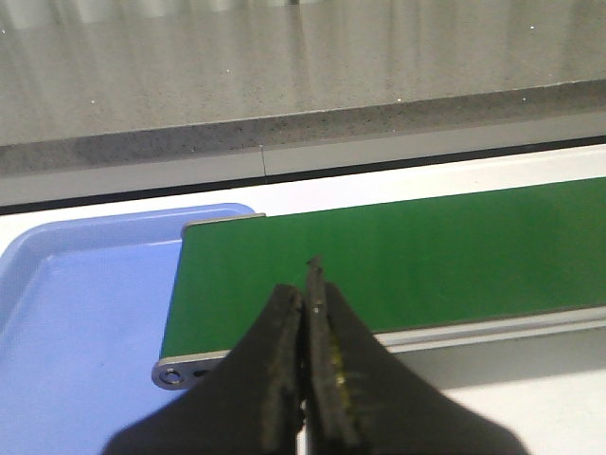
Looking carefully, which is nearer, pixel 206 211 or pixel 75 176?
pixel 206 211

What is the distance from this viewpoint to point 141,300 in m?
0.448

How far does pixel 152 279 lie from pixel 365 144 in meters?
0.309

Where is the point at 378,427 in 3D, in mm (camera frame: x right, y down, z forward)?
(10, 29, 60)

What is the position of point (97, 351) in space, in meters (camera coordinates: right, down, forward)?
(-0.177, 0.124, 0.402)

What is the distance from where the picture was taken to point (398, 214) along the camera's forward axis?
42.4 centimetres

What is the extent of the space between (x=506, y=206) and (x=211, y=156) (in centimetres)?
35.0

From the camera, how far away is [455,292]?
33.9 cm

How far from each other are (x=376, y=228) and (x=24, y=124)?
47.4 cm

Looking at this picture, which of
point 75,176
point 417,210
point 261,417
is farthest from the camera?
point 75,176

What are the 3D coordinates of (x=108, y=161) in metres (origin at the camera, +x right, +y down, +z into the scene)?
(-0.241, -0.055, 0.575)

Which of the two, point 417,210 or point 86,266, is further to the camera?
point 86,266

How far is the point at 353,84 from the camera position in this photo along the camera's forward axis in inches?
24.80

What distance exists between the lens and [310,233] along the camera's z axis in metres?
0.411

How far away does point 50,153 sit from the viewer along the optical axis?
56.0cm

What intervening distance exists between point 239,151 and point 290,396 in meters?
0.526

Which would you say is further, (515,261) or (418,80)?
(418,80)

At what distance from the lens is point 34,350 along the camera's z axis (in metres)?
0.408

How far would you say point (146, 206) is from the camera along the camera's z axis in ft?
1.948

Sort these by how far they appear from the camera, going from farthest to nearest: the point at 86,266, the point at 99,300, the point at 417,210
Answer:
the point at 86,266, the point at 99,300, the point at 417,210

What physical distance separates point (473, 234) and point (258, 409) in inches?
14.05

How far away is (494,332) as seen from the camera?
1.058 feet

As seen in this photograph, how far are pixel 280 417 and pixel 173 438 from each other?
16 mm
